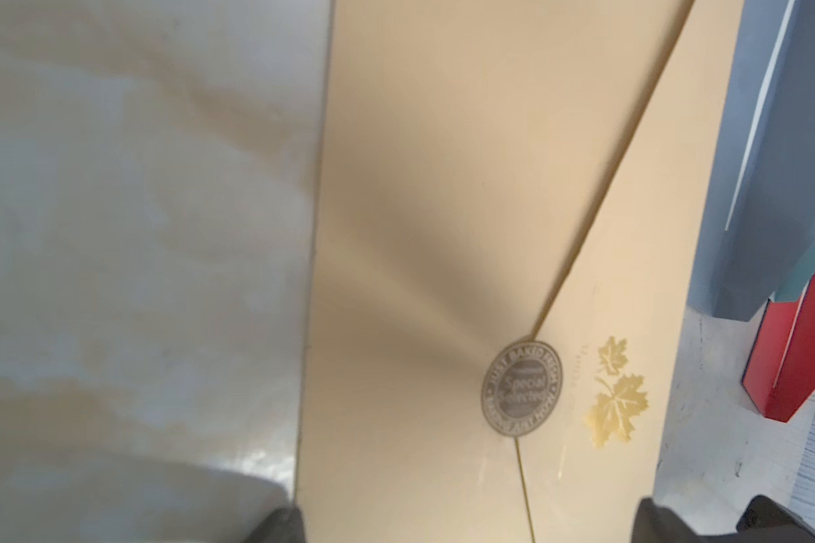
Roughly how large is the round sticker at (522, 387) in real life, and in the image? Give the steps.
Actual size ≈ 2.7 cm
Opposite edges: (522, 340), (522, 436)
Apparent size = 436 − 340 = 96 px
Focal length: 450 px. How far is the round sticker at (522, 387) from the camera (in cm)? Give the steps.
Distance = focal length × actual size ÷ apparent size = 450 × 2.7 ÷ 96 = 12.7 cm
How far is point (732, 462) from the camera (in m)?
0.345
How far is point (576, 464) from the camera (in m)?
0.144
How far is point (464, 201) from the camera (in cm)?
9.9
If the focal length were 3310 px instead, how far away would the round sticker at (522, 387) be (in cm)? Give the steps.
Distance = focal length × actual size ÷ apparent size = 3310 × 2.7 ÷ 96 = 93.1 cm
